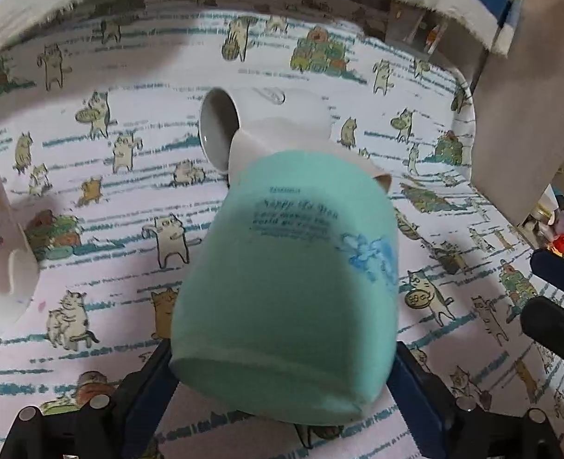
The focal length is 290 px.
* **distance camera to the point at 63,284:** 14.1 cm.
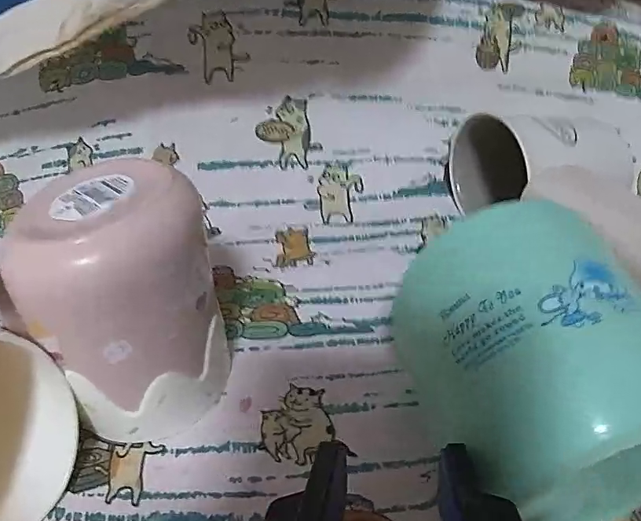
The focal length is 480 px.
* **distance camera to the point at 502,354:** 11.4 cm.
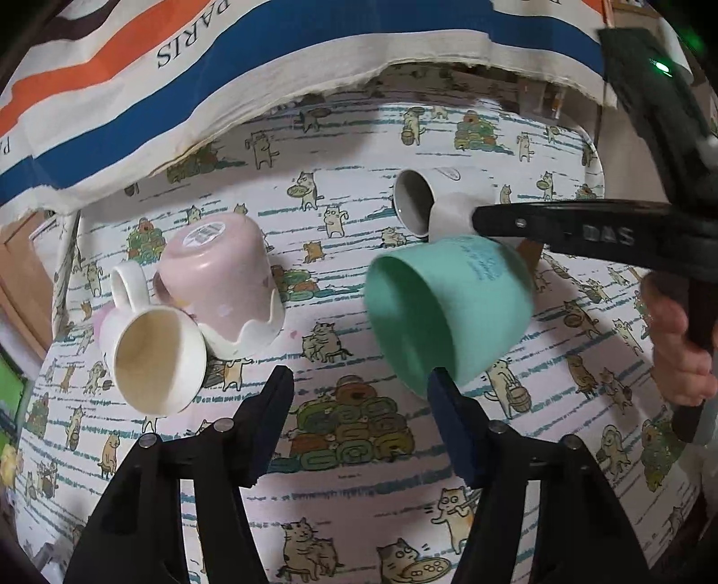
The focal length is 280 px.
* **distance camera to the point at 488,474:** 6.0 cm.
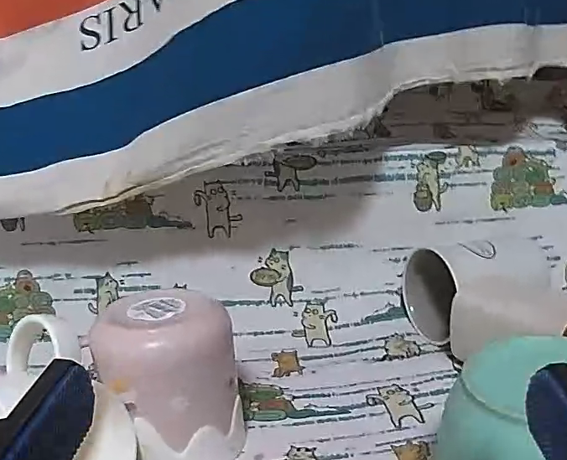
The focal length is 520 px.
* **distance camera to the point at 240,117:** 34.7 cm.
